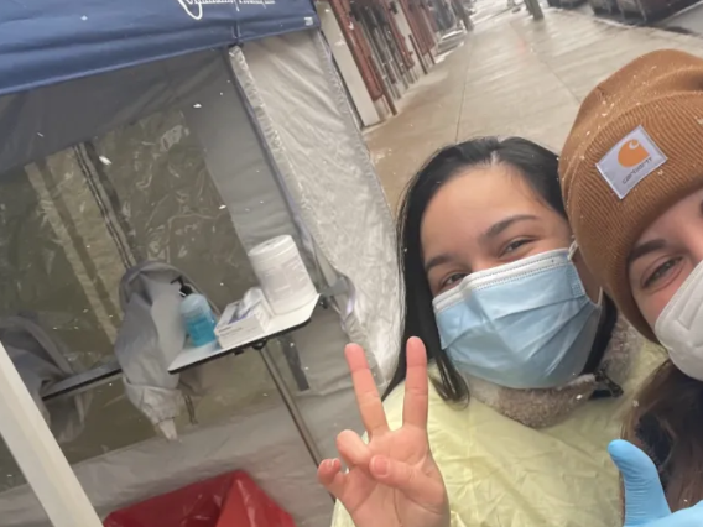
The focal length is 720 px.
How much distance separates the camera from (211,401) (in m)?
2.70

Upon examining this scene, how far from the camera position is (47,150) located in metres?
2.72

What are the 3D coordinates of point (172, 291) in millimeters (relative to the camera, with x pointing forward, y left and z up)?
(2606, 641, -98)

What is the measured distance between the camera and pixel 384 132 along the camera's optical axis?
9333 mm

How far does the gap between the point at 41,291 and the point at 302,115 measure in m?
1.27

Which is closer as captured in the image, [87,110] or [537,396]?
[537,396]

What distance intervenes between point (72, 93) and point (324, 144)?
107 centimetres

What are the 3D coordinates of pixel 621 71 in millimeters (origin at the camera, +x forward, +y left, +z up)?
(1220, -465, 331)

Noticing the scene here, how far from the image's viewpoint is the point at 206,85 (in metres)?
2.67

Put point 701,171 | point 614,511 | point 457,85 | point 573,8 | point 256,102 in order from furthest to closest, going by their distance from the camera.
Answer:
point 457,85 > point 573,8 > point 256,102 > point 614,511 > point 701,171

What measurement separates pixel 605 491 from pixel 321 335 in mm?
1519

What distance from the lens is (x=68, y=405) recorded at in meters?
2.72

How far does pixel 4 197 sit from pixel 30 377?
0.73 meters

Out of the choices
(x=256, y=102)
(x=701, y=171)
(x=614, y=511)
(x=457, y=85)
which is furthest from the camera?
(x=457, y=85)

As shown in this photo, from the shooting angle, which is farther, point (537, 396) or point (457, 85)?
point (457, 85)

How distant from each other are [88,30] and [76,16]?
1.5 inches

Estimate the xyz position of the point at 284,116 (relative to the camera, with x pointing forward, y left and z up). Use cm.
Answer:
(278, 26, 57)

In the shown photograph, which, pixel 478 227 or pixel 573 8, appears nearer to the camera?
pixel 478 227

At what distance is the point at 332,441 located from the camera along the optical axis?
2.69m

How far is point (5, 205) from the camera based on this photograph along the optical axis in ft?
9.25

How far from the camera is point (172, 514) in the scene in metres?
2.65

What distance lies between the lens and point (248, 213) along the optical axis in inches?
107

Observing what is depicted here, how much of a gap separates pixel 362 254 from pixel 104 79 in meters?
1.22
